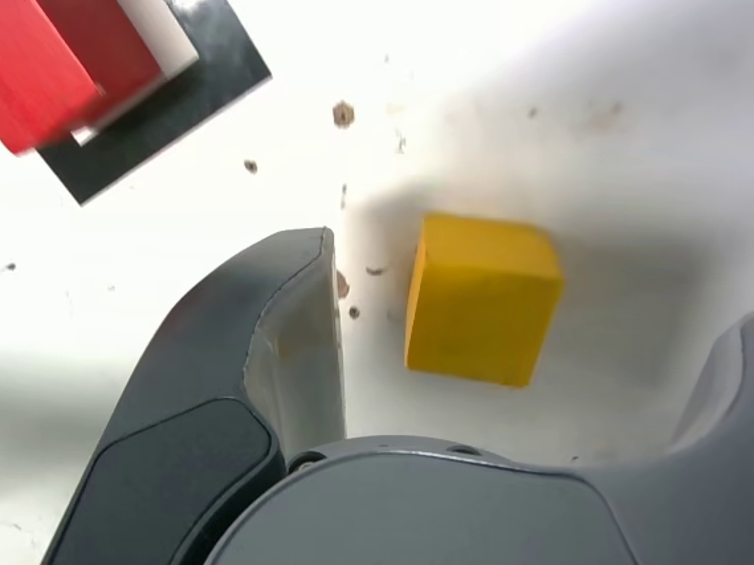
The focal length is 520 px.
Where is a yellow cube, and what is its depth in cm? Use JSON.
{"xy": [486, 277], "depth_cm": 14.7}
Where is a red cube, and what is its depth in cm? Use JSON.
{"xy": [33, 39], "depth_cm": 13.8}
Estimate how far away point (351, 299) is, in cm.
20.8
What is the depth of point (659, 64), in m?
0.150
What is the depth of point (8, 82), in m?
0.145
